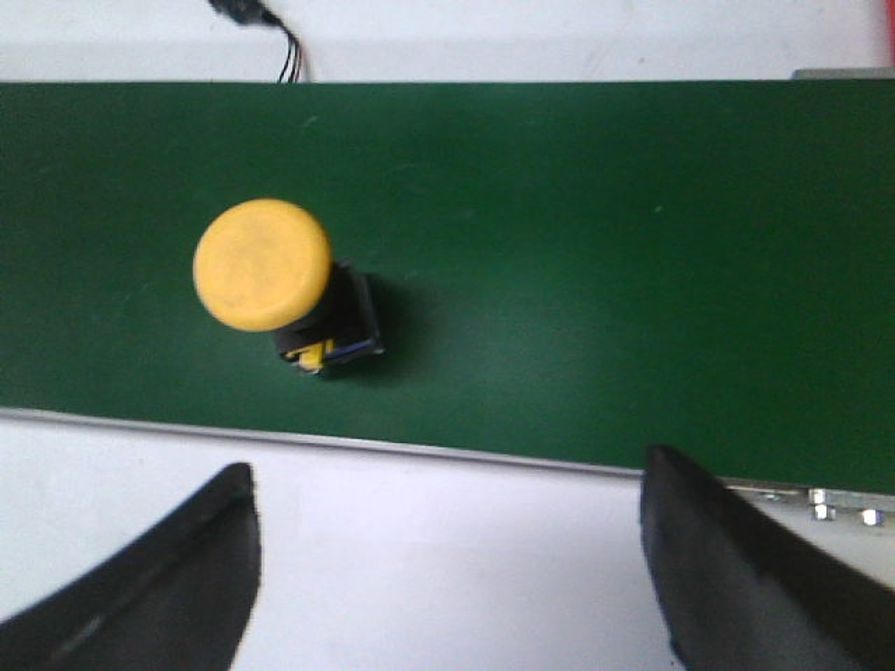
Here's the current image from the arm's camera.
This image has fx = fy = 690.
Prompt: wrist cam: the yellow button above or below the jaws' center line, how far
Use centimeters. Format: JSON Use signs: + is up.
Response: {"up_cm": 2.1}

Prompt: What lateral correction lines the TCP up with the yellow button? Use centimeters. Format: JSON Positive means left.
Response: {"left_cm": 5.2}

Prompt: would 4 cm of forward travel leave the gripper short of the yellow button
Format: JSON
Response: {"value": true}

